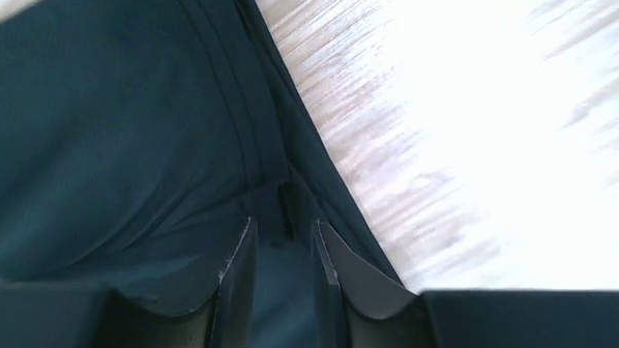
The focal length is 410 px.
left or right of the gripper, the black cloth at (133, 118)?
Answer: left
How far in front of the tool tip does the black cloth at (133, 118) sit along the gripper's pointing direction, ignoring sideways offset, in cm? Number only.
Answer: 4.8
